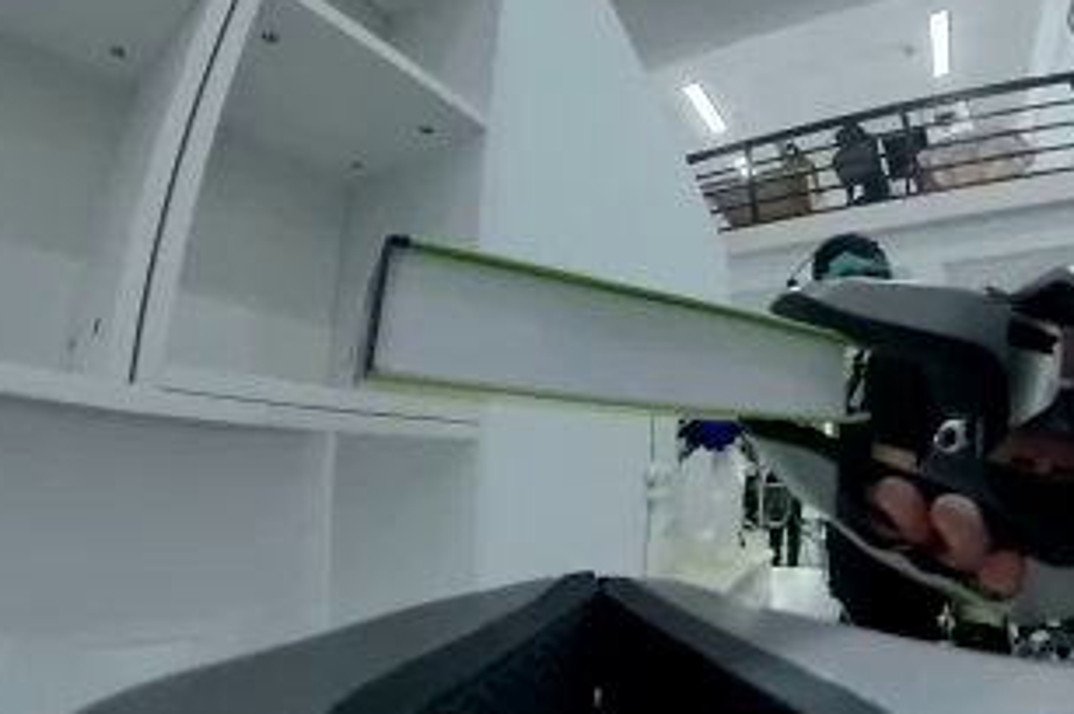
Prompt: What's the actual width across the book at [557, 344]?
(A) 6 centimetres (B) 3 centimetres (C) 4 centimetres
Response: B

